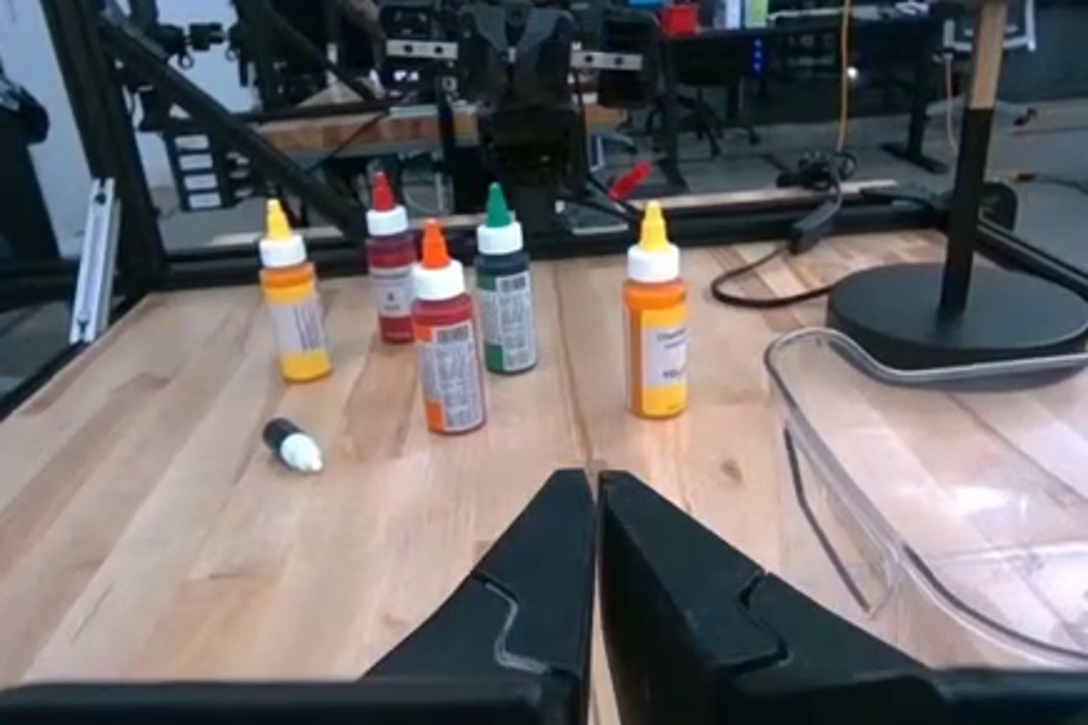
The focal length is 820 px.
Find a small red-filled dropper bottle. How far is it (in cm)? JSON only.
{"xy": [391, 241], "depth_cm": 56.6}
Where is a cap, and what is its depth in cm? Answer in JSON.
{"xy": [651, 256], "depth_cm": 43.1}
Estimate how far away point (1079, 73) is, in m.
4.777
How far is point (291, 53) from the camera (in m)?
1.891
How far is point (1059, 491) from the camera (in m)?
0.373
